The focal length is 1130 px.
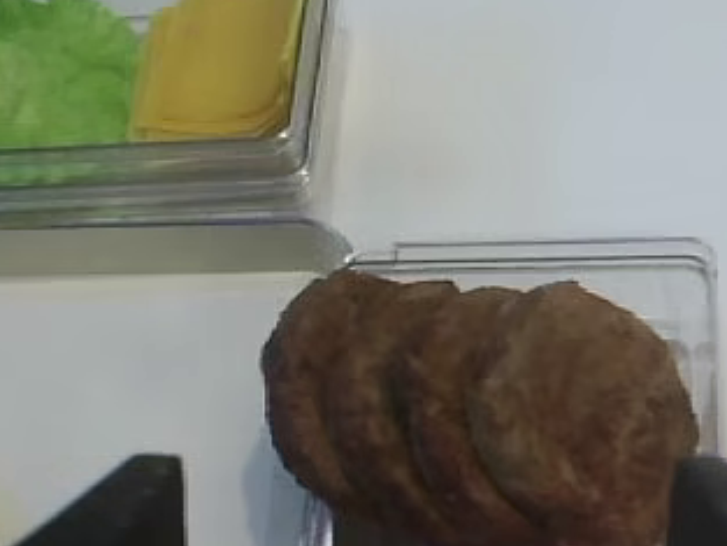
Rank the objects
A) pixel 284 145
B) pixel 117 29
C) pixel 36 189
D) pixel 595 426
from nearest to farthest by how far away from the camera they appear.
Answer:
1. pixel 595 426
2. pixel 284 145
3. pixel 36 189
4. pixel 117 29

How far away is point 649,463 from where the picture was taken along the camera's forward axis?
37.0 cm

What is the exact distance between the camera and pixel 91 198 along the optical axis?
0.465 m

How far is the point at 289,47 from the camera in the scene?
1.505 feet

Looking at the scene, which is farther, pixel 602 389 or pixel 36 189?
pixel 36 189

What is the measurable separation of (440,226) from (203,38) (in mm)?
133

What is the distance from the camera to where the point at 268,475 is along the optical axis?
425 millimetres

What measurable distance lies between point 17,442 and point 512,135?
0.781 ft

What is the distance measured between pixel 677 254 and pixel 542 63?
15.0cm

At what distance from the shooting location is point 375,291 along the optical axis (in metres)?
0.389

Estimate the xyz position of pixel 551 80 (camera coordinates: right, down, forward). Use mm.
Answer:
(83, -85, 497)

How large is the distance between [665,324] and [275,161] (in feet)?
0.519

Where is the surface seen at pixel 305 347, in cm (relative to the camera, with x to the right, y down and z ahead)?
(-1.9, 2.4, 36.8)

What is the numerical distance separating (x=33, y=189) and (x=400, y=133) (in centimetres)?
15.4

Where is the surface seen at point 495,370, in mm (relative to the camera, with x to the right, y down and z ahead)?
(42, 31, 357)

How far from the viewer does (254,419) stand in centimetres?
43.9

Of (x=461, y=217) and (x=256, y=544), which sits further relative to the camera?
(x=461, y=217)

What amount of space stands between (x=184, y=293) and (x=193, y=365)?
3.5 centimetres

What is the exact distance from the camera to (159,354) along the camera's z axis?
0.464m

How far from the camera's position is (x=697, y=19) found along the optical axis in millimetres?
498

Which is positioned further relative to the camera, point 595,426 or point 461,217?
point 461,217

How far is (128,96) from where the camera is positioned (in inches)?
19.67

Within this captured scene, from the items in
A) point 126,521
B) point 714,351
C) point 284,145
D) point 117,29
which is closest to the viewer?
point 126,521
